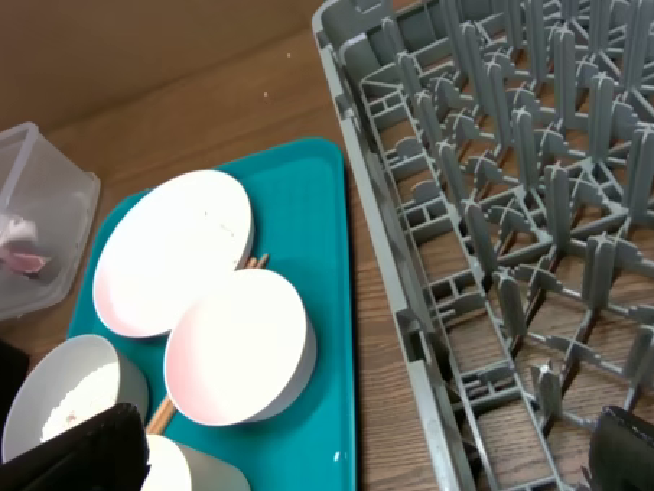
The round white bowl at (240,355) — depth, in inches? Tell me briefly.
The range from the camera to the round white bowl at (240,355) is 14.9 in.
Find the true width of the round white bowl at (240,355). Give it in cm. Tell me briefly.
The estimated width of the round white bowl at (240,355) is 11.6 cm.
